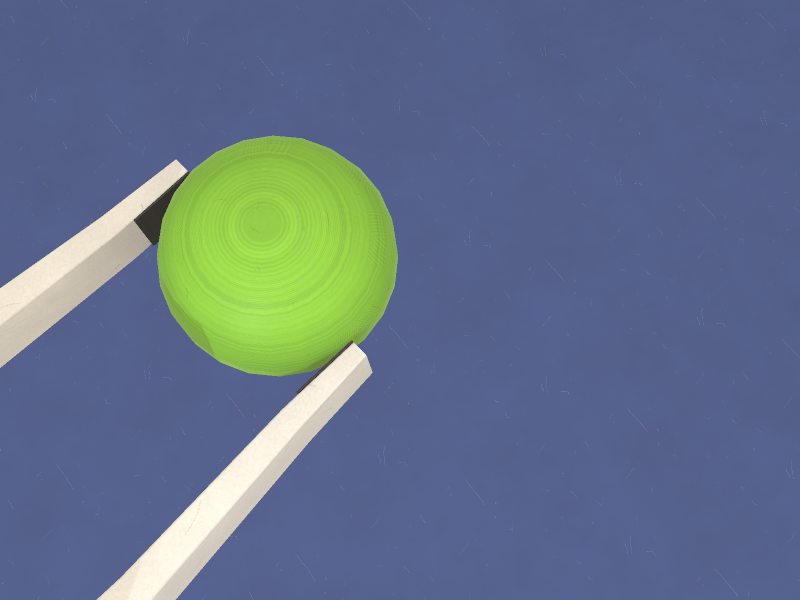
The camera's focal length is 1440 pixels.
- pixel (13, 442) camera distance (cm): 126
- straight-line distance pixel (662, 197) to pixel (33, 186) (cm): 60
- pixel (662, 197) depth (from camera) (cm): 136
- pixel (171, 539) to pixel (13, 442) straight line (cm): 94
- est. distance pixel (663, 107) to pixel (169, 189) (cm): 107
